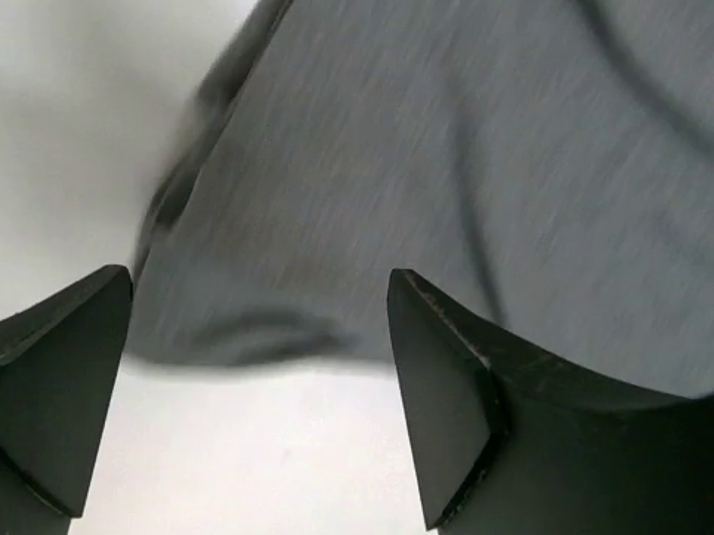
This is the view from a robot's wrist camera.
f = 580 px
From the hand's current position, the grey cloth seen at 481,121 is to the right.
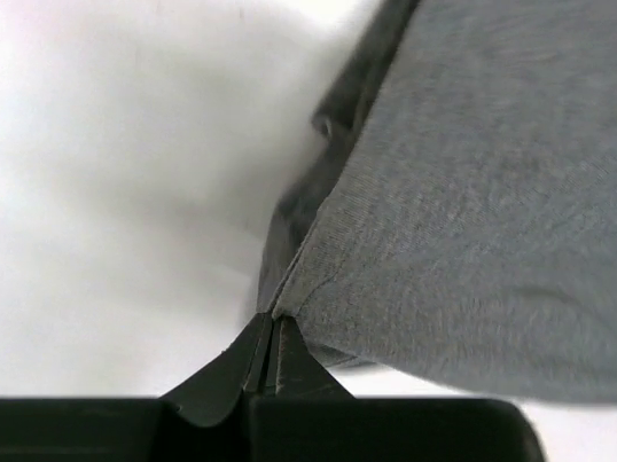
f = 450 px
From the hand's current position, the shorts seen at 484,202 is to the right.
